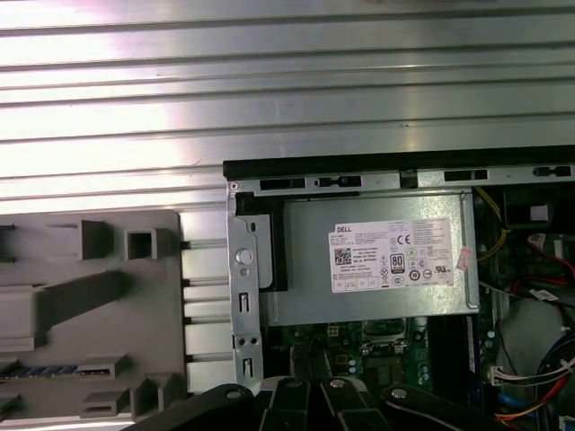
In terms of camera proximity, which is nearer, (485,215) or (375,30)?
(485,215)

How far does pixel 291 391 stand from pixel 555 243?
15.65 inches

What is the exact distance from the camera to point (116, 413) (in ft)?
1.122

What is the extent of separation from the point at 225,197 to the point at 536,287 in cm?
30.3

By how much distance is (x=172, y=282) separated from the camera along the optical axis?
1.221 feet

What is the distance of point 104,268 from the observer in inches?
14.55

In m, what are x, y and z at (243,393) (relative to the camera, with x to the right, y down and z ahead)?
(-0.012, 0.049, 0.099)

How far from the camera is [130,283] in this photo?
370 mm

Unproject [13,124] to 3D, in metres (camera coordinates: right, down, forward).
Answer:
(-0.294, -0.104, 0.379)

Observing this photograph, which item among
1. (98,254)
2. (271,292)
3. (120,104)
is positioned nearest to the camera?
(271,292)

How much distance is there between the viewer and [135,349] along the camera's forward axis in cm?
36.7

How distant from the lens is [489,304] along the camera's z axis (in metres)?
0.366

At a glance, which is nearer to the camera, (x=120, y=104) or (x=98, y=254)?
(x=98, y=254)

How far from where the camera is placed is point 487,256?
31.9 cm

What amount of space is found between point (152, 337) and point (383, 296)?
0.849 ft

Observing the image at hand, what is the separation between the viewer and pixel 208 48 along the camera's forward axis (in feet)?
1.261

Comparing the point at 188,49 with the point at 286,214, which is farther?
the point at 188,49

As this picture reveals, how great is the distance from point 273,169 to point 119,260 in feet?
0.798

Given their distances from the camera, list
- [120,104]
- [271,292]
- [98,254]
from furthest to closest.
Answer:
[120,104]
[98,254]
[271,292]

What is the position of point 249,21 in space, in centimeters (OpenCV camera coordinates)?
(-4.0, -21.8, 38.6)

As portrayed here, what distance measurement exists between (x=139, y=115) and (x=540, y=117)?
438 millimetres

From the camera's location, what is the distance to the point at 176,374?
0.367 metres

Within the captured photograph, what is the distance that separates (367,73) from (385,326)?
27.0 centimetres
